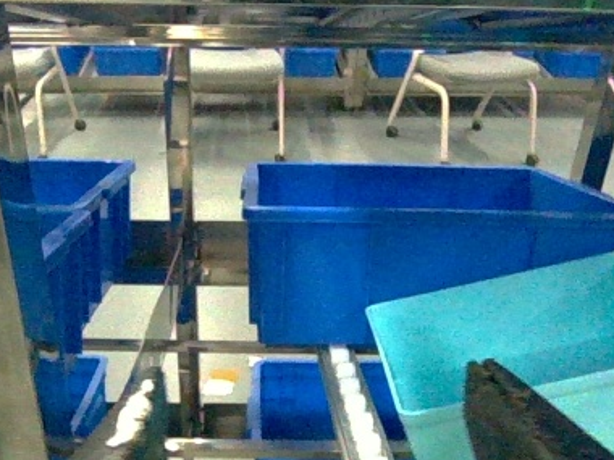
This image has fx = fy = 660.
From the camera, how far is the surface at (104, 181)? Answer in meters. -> 0.848 m.
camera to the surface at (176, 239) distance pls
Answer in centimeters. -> 105.9 cm.
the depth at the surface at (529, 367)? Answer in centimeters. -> 75.8 cm.
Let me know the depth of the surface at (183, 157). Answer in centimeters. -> 104.0 cm.
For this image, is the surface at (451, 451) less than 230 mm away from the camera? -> No.
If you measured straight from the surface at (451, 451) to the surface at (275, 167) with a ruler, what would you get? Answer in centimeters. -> 64.2 cm.
